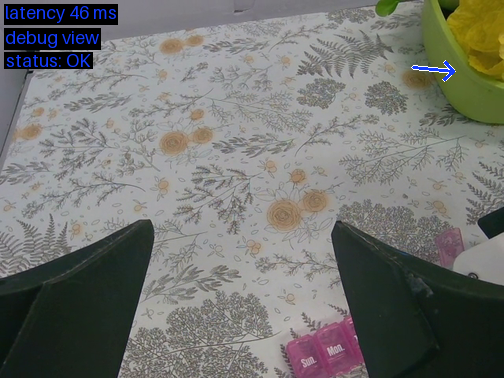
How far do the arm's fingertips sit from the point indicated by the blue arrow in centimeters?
37.9cm
